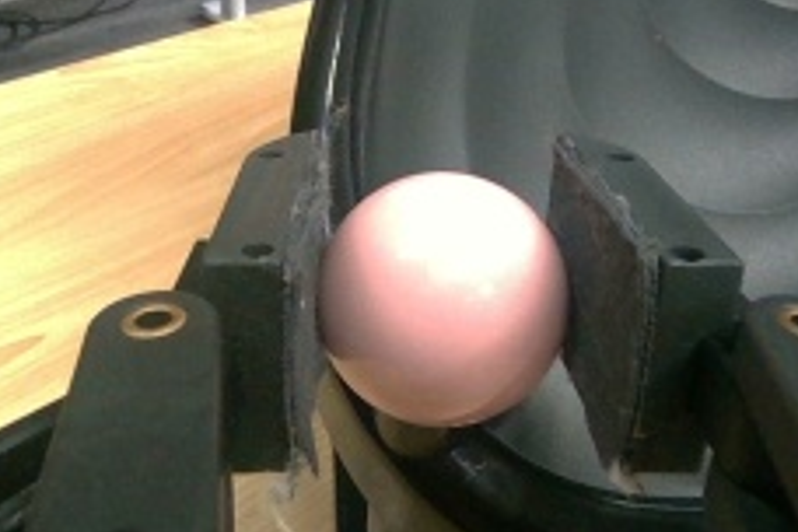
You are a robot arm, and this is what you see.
Query: depth of the pink ball
Answer in centimeters. Round it. Don't use digits.
Result: Nine centimetres.
Query: Give your best guess for how wide the pink ball is. Answer in centimeters. Round it. Don't use digits.
Result: Three centimetres.
